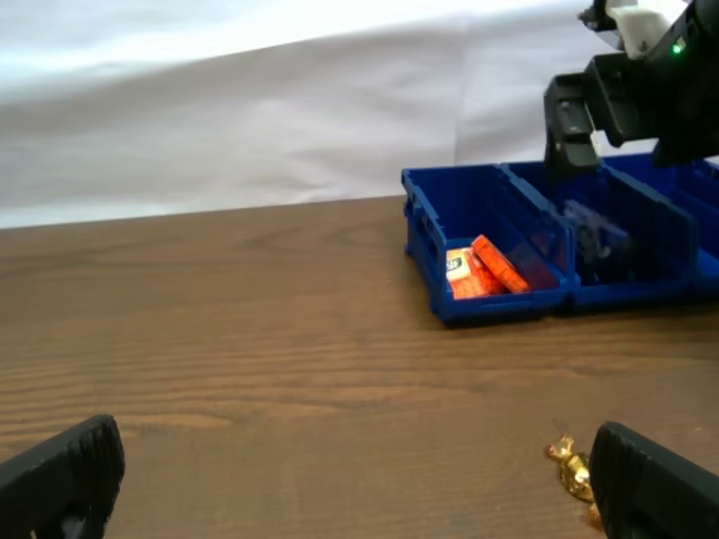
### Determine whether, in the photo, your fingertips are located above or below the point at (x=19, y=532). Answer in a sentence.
In the photo, the fingertips are above the point at (x=19, y=532).

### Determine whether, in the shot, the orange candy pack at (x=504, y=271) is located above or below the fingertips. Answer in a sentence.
In the shot, the orange candy pack at (x=504, y=271) is above the fingertips.

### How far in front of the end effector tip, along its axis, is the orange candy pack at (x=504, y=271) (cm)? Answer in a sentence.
Projected onto the approach axis, the distance from the fingertips to the orange candy pack at (x=504, y=271) comes to 29.7 cm.

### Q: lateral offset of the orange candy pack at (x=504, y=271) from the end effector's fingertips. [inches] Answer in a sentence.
The arm's lateral step to align the jaws with the orange candy pack at (x=504, y=271) is 4.4 in to the right.

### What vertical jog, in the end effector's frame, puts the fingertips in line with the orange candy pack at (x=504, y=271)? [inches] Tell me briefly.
Go 4.2 in down.

